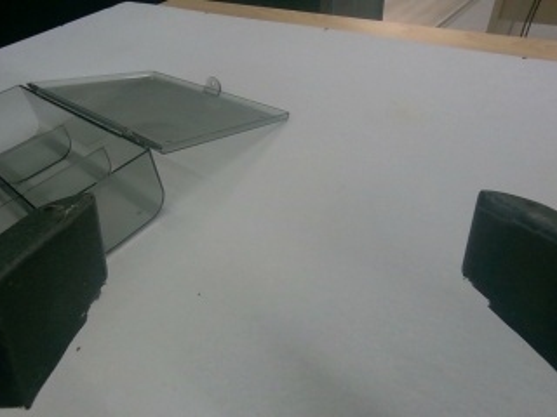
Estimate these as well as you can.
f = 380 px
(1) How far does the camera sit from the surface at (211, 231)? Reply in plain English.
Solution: Its depth is about 21.8 centimeters.
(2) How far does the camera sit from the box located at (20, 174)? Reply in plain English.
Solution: Its depth is about 27.2 centimeters.
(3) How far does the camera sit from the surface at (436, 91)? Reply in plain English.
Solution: Its depth is about 31.6 centimeters.
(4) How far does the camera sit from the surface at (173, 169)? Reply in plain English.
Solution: Its depth is about 26.5 centimeters.
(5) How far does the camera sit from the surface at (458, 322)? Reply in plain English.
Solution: Its depth is about 16.9 centimeters.
